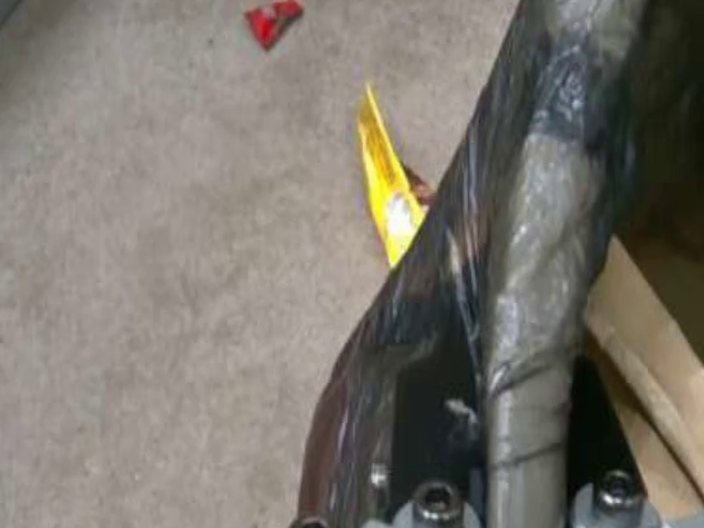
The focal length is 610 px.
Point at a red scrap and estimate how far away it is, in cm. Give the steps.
Pixel: (268, 19)
Edges: (252, 33), (301, 8)
Size in the image = sqrt((301 - 252)^2 + (33 - 8)^2) = 55 px
Real size ≈ 6.4 cm
Depth = focal length * real size / size in the image = 610 * 6.4 / 55 = 71.0 cm
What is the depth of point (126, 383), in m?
0.47
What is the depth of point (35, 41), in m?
0.67
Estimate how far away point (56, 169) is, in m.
0.57
